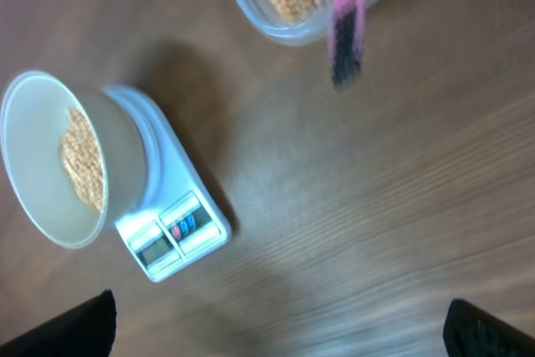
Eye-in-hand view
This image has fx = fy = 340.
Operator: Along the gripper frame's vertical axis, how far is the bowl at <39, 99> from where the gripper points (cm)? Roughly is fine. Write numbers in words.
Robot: one centimetre up
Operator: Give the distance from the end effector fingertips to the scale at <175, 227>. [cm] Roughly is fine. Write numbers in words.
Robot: thirty-one centimetres
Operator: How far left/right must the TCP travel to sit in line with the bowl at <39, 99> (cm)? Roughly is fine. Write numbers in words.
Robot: twenty-five centimetres left
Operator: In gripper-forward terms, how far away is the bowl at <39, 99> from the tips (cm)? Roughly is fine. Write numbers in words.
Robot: twenty-eight centimetres
